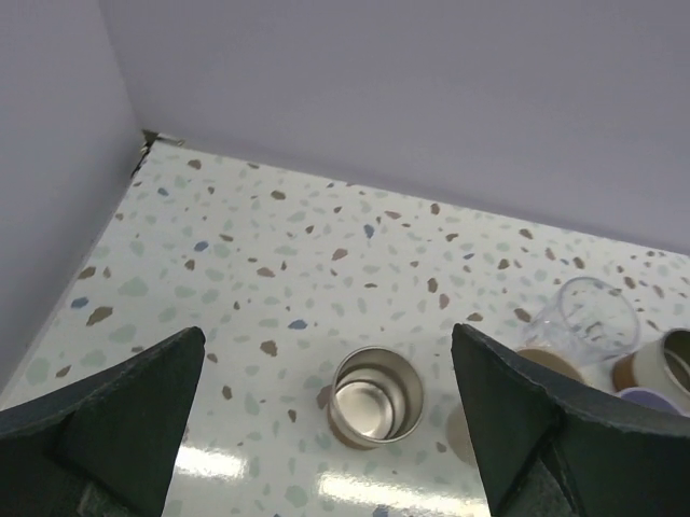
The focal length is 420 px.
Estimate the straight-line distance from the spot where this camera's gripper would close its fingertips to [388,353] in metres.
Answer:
0.23

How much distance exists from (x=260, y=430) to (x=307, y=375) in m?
0.07

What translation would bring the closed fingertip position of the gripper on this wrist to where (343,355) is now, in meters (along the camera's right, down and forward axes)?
(-0.001, 0.073, 0.287)

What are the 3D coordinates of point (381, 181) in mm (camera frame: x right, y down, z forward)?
(40, -110, 575)

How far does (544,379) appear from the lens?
9.3 centimetres

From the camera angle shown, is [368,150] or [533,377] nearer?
[533,377]

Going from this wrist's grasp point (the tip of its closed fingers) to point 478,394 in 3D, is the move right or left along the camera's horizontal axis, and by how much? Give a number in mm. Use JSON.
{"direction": "right", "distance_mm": 44}

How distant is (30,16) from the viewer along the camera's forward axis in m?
0.35

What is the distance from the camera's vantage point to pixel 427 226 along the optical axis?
544 millimetres

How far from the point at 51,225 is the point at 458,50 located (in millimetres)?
450

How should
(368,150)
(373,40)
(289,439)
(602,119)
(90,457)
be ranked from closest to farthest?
(90,457)
(289,439)
(373,40)
(602,119)
(368,150)

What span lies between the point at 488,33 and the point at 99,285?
1.520ft

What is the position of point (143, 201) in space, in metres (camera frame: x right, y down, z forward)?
(-0.246, -0.071, 0.493)

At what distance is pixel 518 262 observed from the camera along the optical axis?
53.8 centimetres

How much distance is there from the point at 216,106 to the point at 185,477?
412 mm

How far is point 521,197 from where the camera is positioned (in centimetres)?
56.7

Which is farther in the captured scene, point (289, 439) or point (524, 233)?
point (524, 233)

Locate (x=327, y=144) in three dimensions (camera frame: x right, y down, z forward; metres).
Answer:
(-0.032, -0.151, 0.542)

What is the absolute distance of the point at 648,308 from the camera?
0.53m

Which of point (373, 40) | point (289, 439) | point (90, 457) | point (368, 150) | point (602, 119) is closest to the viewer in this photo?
point (90, 457)

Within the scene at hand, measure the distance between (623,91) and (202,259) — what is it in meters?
0.48

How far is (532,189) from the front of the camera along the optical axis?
0.55 m

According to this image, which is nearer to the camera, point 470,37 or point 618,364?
point 470,37

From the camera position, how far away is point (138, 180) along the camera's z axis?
508 millimetres

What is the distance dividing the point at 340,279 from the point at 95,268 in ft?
0.86

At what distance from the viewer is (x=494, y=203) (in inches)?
22.84

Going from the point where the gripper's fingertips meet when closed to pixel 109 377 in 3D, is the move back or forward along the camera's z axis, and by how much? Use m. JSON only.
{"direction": "back", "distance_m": 0.052}
